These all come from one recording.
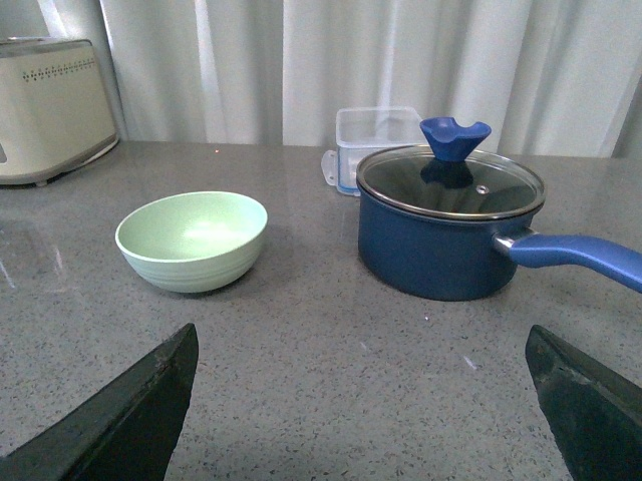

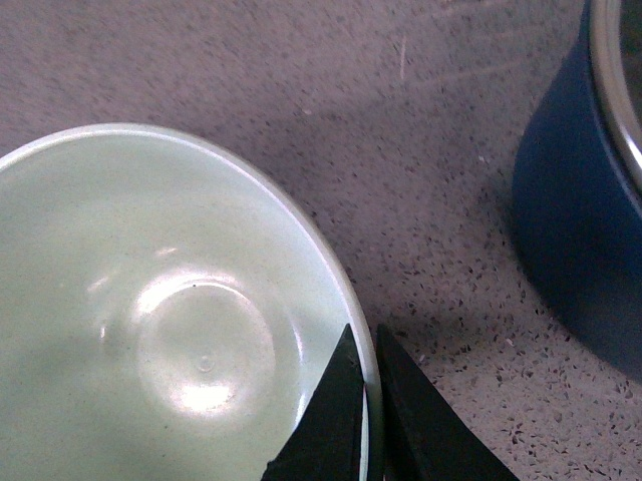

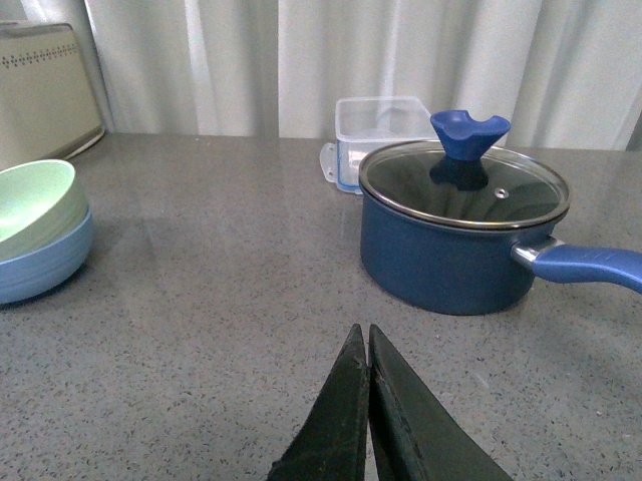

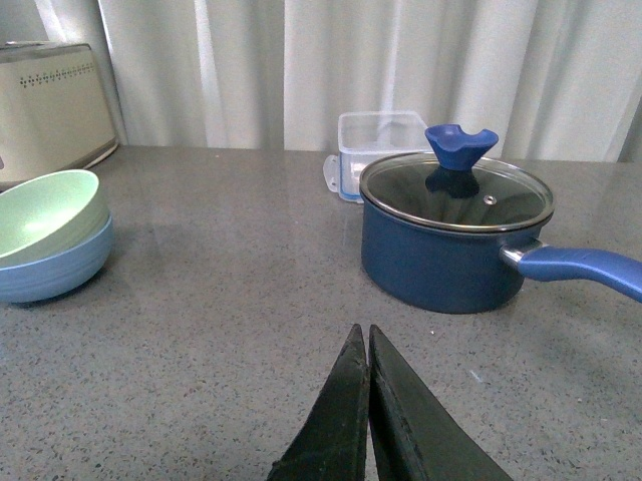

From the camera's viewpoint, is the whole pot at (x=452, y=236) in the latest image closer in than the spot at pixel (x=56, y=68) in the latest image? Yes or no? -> Yes
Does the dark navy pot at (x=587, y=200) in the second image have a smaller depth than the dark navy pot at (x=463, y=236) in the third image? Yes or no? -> Yes
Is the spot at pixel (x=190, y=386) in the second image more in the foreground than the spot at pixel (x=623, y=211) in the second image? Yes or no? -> No
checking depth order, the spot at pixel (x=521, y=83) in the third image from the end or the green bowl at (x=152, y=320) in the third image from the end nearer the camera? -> green bowl at (x=152, y=320) in the third image from the end
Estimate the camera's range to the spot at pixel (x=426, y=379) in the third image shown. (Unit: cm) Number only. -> 26.7
